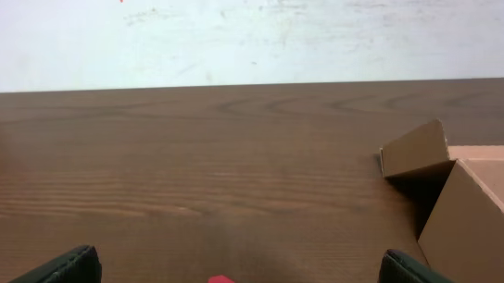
(1) Please say if the box seen at (473, 240) is on the left or right of the tool.
Solution: Right.
(2) For this image, determine the depth of the box seen at (473, 240). Report lengths in mm. No need to be exact. Write numbers in words.
Solution: Two hundred fifteen millimetres.
